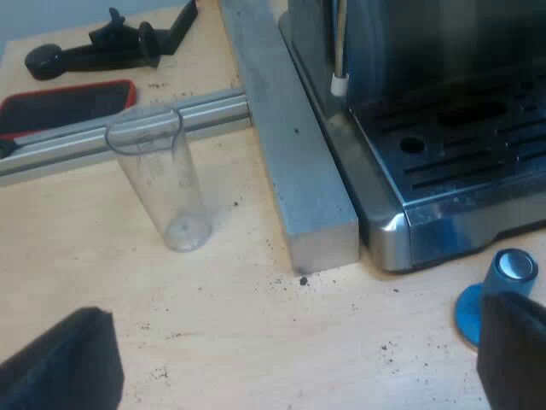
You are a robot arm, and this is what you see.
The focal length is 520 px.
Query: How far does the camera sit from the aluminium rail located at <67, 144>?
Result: 48.3cm
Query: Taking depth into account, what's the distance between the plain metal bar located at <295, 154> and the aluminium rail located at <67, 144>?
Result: 22.5cm
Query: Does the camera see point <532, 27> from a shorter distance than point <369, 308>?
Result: no
